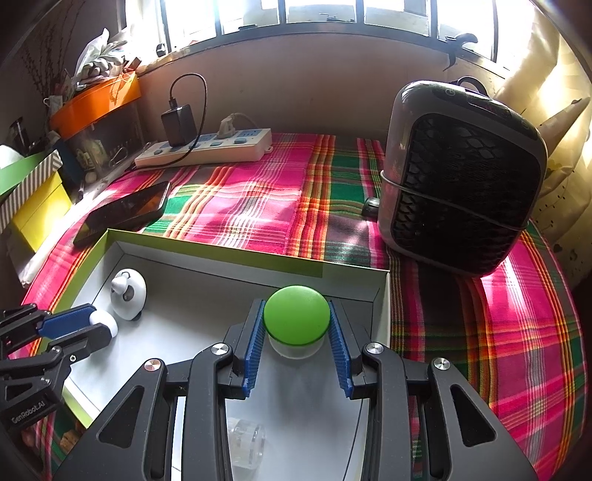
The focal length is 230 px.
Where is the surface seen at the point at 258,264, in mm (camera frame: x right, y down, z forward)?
(-22, 10, 138)

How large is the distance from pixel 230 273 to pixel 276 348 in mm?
62

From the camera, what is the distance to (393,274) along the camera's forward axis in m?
0.159

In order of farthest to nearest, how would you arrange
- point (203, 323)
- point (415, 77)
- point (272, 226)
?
point (415, 77)
point (272, 226)
point (203, 323)

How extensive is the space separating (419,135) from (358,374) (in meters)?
0.122

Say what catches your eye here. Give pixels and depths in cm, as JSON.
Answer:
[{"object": "green-capped jar", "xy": [296, 316], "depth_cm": 10.6}]

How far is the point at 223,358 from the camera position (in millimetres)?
73

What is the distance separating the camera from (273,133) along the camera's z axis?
1.229 feet

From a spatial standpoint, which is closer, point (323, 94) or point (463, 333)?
point (463, 333)

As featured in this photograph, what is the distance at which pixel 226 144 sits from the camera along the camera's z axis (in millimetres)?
291

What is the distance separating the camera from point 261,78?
0.340m

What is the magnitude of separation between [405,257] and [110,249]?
0.267m

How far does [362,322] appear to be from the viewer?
0.133m

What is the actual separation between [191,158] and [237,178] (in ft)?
0.370

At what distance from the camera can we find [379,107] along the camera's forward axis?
329 mm

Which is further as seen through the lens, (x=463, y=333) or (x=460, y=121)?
(x=463, y=333)

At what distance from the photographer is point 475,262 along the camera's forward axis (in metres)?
0.125

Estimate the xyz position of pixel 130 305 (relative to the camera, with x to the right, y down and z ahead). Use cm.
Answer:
(-12.1, 4.3, 13.2)
